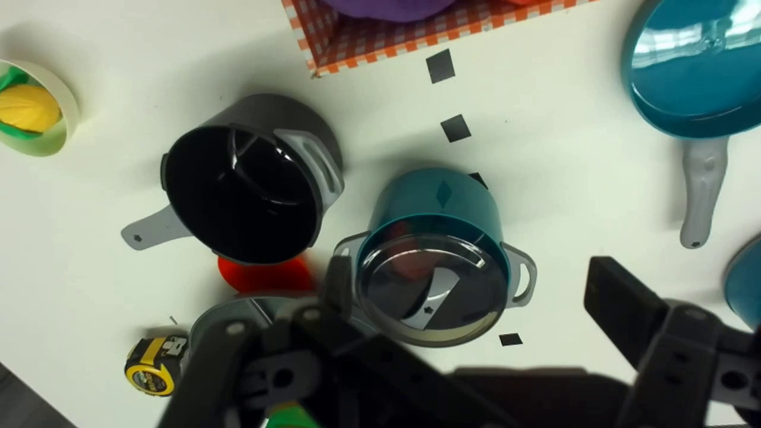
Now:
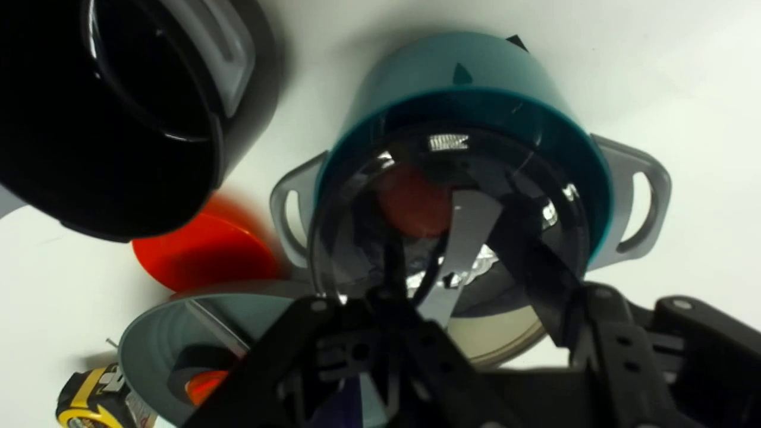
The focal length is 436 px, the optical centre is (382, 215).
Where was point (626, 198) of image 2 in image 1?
[516, 275]
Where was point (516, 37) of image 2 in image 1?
[477, 173]
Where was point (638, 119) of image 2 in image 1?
[542, 223]
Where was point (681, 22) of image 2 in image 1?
[565, 178]
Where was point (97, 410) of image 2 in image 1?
[159, 367]
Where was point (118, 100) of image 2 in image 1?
[237, 175]
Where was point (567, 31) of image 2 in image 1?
[504, 174]
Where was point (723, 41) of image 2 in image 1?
[587, 191]
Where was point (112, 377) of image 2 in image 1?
[172, 345]
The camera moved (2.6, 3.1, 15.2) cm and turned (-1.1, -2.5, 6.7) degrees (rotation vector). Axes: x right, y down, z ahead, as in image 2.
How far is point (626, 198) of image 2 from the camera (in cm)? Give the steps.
Match in image 1: (516, 275)
Lens distortion: small
With the camera's turn undone = (516, 275) rotated by (1.1, 2.5, -6.7) degrees = (542, 250)
Disparity in x = 542 − 626 = -84 px
Pixels from centre = 542 − 382 = 160 px
Depth = (focal length × move right − pixels from centre × move ahead) ÷ disparity = (436 × 2.6 − 160 × 15.2) ÷ (-84) = (1133.6 − 2432) ÷ (-84) = -1298.4 ÷ (-84) = 15.5 cm
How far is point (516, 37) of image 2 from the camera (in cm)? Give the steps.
Match in image 1: (477, 173)
Lens distortion: small
With the camera's turn undone = (477, 173) rotated by (1.1, 2.5, -6.7) degrees = (491, 152)
Disparity in y = 152 − 37 = 115 px
Pixels from centre = 152 − 215 = -63 px
Depth = (focal length × move down − pixels from centre × move ahead) ÷ disparity = (436 × 3.1 − (-63) × 15.2) ÷ 115 = (1351.6 − (-957.6)) ÷ 115 = 2309.2 ÷ 115 = 20.1 cm
